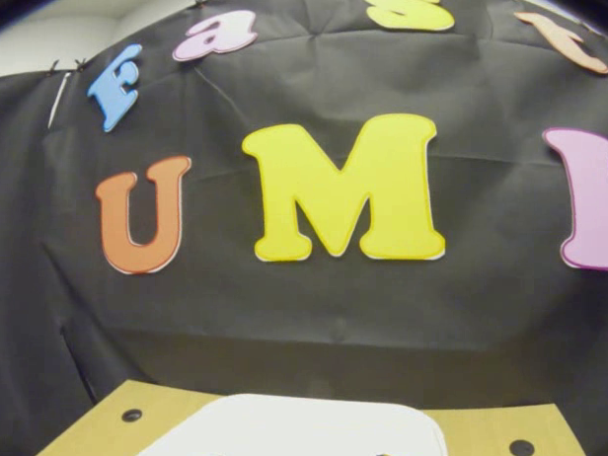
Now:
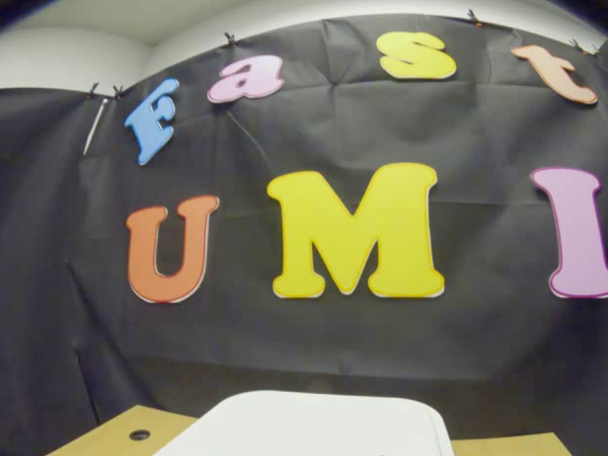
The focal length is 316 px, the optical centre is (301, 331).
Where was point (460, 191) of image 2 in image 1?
[463, 146]
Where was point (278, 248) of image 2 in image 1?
[258, 208]
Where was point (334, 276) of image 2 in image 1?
[321, 237]
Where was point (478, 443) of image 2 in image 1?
[478, 415]
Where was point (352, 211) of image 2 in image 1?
[340, 165]
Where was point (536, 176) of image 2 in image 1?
[548, 135]
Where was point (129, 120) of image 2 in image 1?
[92, 89]
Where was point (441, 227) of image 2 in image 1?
[442, 184]
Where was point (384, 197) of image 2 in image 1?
[376, 150]
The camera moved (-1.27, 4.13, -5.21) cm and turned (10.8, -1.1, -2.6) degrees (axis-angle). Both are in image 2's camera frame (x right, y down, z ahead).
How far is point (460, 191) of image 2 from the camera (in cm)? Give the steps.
Same point in image 1: (463, 146)
Lens distortion: too large to triangulate
Depth ≈ 48.8 cm
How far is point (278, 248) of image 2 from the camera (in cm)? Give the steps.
Same point in image 1: (258, 208)
Lens distortion: too large to triangulate
Depth ≈ 63.8 cm
